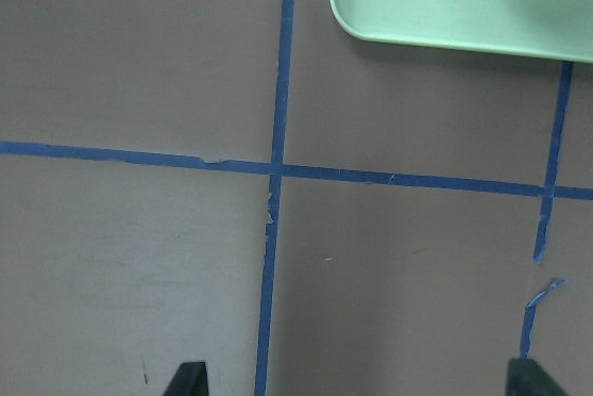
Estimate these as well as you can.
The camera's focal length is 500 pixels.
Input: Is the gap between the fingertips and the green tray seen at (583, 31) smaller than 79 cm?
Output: Yes
